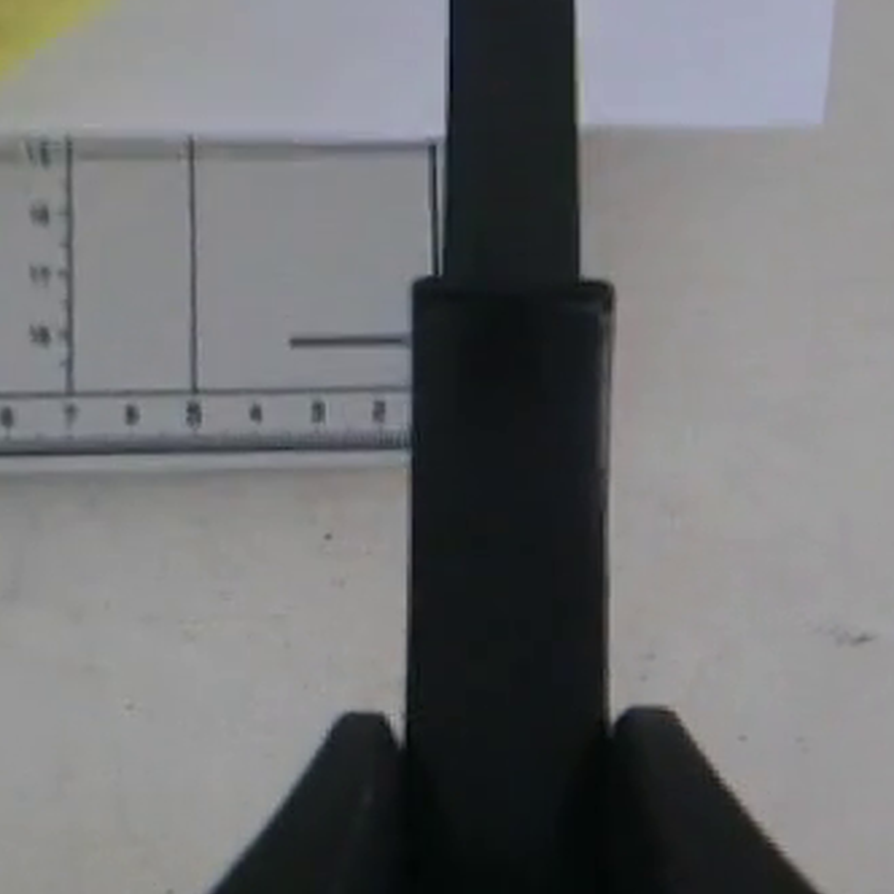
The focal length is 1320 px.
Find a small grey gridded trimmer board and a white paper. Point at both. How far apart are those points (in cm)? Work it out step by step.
Small grey gridded trimmer board: at (33, 297), depth ~ 20.7 cm
White paper: at (302, 25), depth ~ 20.6 cm
Difference across the image ~ 5.9 cm
Depth difference = 20.7 - 20.6 = 0.1 cm
Total distance = sqrt(difference across the image**2 + depth difference**2) = sqrt(5.9**2 + 0.1**2) = 5.9 cm
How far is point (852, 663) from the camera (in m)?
0.236
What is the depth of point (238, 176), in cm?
20.6
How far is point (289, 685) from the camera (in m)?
0.241
